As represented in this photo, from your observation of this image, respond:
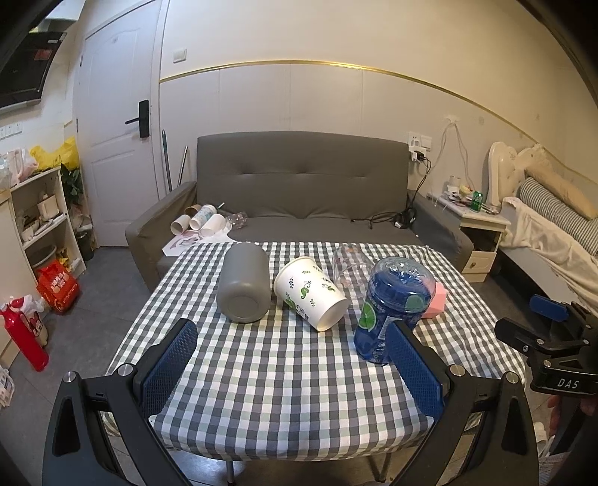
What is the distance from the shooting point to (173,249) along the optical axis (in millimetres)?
879

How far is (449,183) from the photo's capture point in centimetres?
115.1

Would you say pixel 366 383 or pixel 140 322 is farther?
pixel 140 322

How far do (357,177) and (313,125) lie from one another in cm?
37.1

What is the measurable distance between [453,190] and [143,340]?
4.964 feet

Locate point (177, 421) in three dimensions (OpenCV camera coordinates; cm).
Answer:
(-11.1, 16.2, 16.1)

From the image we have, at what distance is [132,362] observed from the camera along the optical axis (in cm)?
21.1

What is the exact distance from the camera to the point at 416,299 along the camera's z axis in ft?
0.61

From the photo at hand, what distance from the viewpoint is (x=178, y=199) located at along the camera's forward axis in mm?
1019

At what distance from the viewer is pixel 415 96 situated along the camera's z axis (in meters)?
0.95

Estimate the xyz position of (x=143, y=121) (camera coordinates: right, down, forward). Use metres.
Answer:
(-0.920, -0.844, 1.036)

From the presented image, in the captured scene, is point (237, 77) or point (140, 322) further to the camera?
point (237, 77)

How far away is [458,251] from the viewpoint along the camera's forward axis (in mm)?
732

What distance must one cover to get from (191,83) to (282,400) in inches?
58.37

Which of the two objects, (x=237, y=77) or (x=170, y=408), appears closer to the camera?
(x=170, y=408)

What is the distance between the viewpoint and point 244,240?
94.8 centimetres

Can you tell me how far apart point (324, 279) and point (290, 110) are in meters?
1.12

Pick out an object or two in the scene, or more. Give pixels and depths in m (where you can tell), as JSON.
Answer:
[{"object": "checked tablecloth", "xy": [284, 374], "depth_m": 0.227}, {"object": "red bottle", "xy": [24, 336]}, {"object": "white paper cup", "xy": [312, 291], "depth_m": 0.269}, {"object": "grey sofa", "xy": [299, 187], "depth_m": 1.132}, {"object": "grey cup", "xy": [244, 286], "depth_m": 0.266}, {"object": "clear glass", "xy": [351, 267]}]
